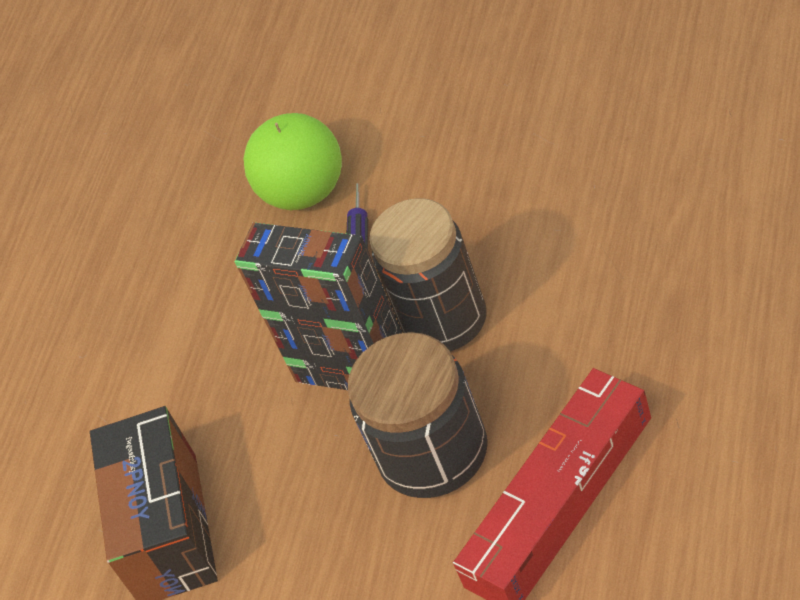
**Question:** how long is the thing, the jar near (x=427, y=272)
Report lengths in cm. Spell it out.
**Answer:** thirteen centimetres

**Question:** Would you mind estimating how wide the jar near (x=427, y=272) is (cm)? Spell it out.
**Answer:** seven centimetres

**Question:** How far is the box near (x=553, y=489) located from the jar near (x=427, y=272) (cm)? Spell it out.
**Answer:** nineteen centimetres

